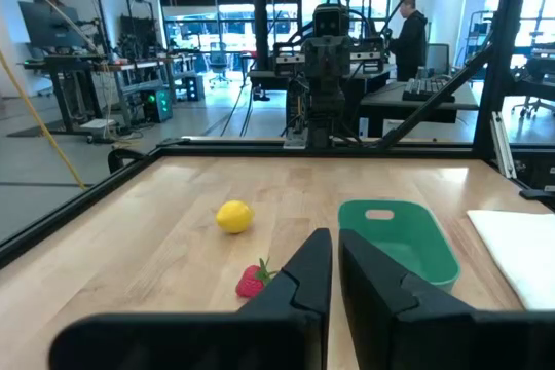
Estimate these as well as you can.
Q1. How far is the teal tupperware beyond where the jaws currently end, along the gripper axis? A rough figure will do. Reply in plain English.
A1. 254 millimetres in the pointing direction.

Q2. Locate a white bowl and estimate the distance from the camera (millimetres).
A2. This image doesn't seem to have a white bowl in it.

